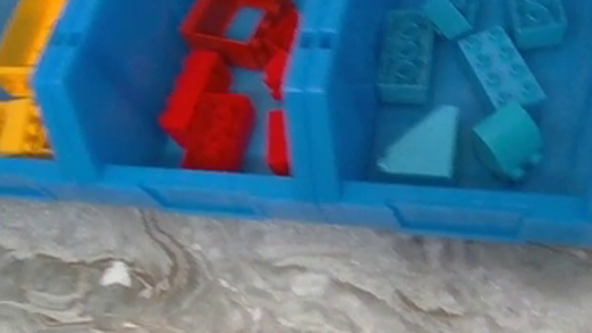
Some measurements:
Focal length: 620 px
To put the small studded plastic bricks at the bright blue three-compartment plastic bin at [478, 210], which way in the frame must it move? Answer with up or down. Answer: down
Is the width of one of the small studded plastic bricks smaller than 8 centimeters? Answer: yes
